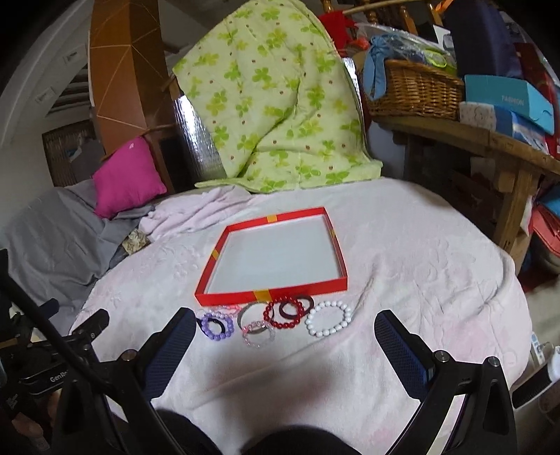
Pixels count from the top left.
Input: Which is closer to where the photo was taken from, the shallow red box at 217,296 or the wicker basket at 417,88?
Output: I'd say the shallow red box.
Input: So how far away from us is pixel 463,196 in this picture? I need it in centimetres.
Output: 66 centimetres from the camera.
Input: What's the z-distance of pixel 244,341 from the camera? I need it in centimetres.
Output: About 29 centimetres from the camera.
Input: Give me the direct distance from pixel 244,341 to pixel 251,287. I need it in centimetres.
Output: About 11 centimetres.
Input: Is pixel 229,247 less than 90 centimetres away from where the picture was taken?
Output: Yep.
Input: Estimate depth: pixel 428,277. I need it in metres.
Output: Depth: 0.31 metres.
